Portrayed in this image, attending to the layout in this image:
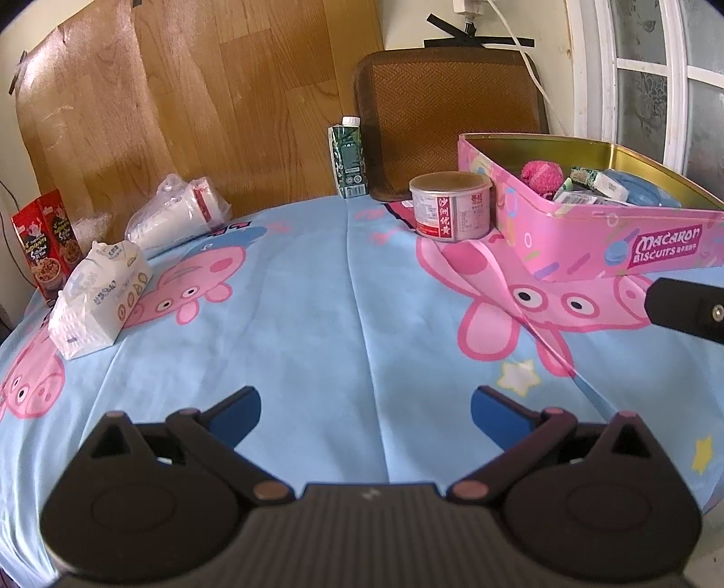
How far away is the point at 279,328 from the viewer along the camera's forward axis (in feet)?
0.815

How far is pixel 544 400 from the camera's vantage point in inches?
6.58

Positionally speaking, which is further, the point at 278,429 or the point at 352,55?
the point at 352,55

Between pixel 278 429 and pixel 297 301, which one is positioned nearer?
pixel 278 429

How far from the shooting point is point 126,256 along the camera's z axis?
0.316 meters

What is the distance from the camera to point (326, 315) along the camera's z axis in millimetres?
252

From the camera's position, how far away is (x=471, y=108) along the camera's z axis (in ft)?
1.590

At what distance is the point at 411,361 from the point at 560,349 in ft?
0.323

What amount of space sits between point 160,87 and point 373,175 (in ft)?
1.360

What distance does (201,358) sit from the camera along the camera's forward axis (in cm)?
23.3

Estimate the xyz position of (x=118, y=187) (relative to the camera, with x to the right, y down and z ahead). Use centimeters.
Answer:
(-47.7, -22.7, 47.2)

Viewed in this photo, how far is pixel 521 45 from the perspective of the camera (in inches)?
17.34

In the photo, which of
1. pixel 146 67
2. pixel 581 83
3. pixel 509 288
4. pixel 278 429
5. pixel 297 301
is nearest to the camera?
pixel 278 429

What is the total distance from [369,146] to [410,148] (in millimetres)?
68

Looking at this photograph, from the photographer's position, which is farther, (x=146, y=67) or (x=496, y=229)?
(x=146, y=67)

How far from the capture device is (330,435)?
0.559ft

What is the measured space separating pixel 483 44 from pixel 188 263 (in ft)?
1.969

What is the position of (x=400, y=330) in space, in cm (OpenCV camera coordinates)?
(2.0, 1.5, 22.5)

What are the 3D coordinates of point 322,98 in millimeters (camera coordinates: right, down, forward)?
(-79, -341, 468)

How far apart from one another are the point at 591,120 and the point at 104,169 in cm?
96.9

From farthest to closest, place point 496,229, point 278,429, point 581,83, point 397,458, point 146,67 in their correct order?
point 581,83 → point 146,67 → point 496,229 → point 278,429 → point 397,458

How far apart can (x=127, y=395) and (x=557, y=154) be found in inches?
25.13

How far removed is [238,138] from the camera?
18.90 inches
